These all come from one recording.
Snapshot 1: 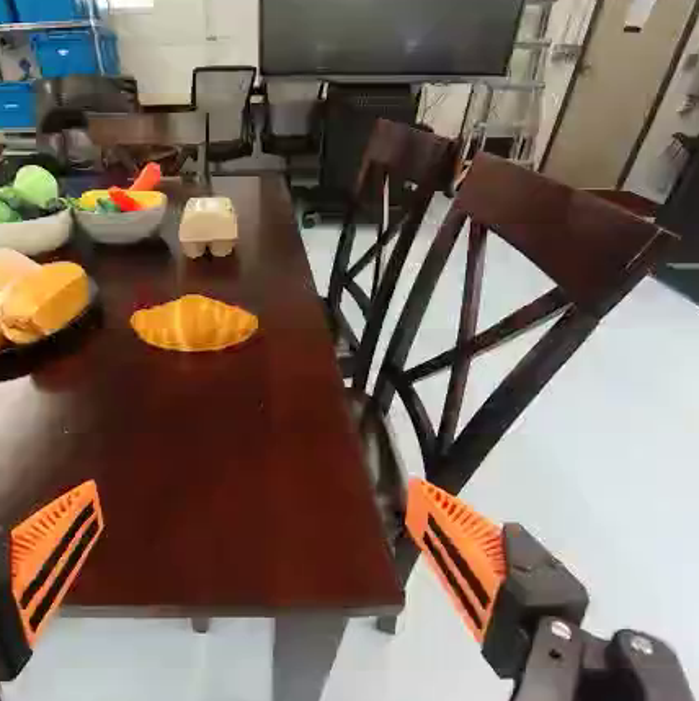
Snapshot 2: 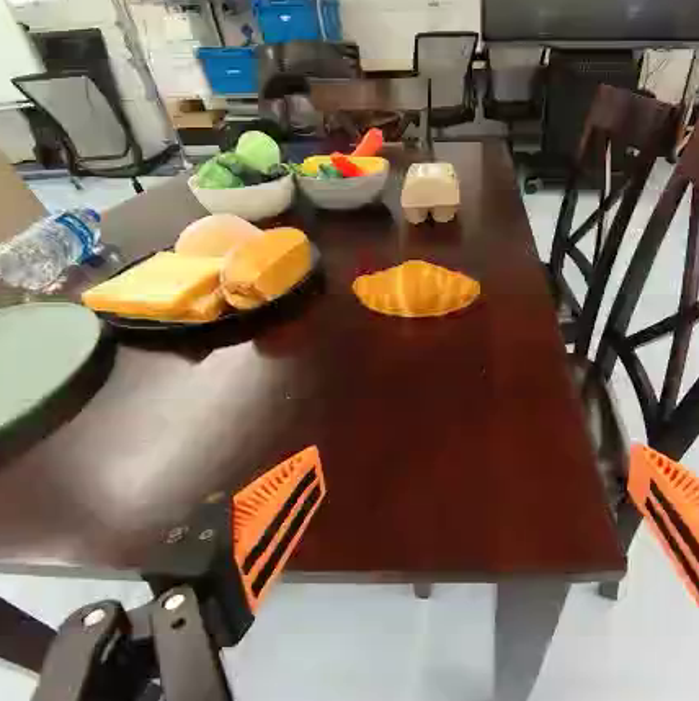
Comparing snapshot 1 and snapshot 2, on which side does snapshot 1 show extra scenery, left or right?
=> right
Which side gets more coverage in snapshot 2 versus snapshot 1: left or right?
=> left
